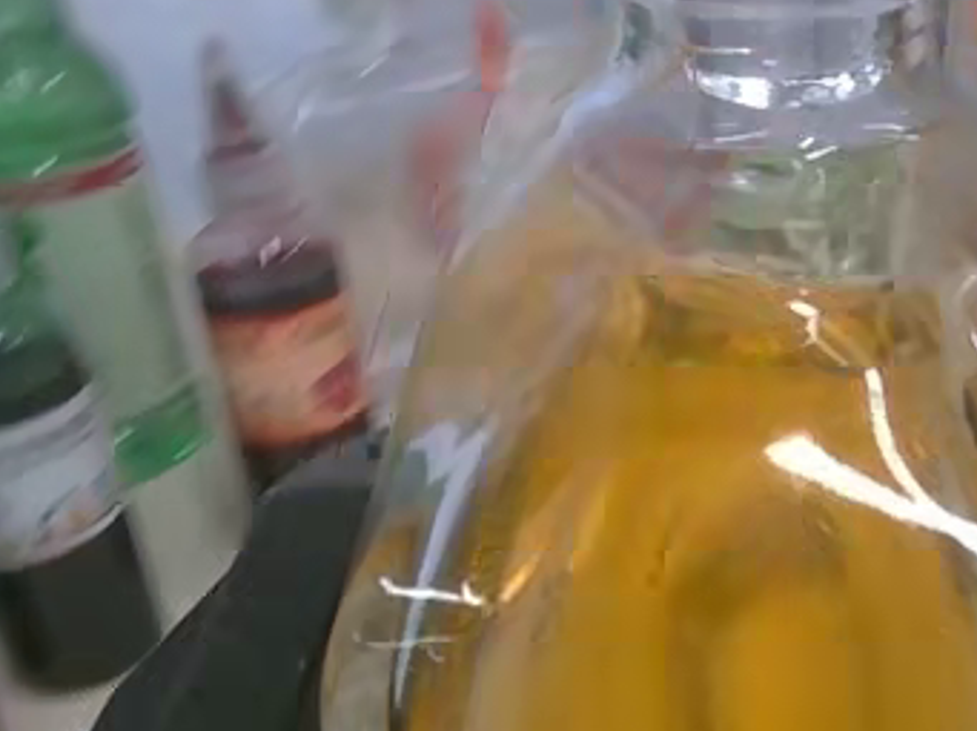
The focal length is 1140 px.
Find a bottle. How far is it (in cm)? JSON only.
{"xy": [267, 265], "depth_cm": 29.2}
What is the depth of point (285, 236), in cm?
29.7
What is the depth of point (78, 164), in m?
0.325
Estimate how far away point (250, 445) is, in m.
0.296
